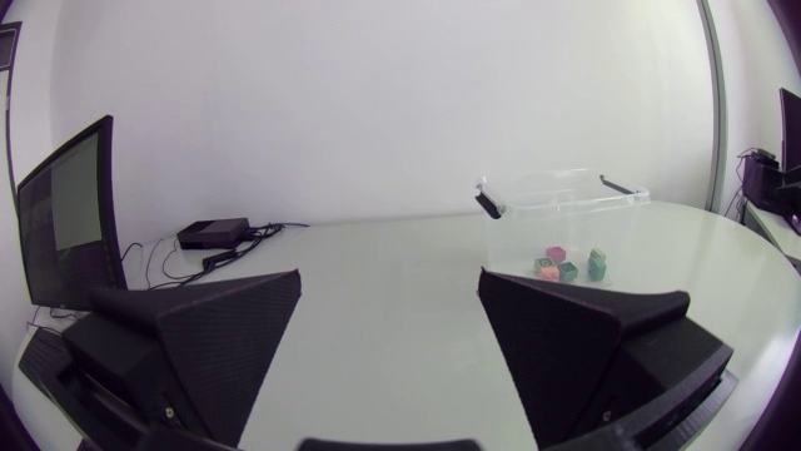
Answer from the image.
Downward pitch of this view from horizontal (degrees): 23 deg
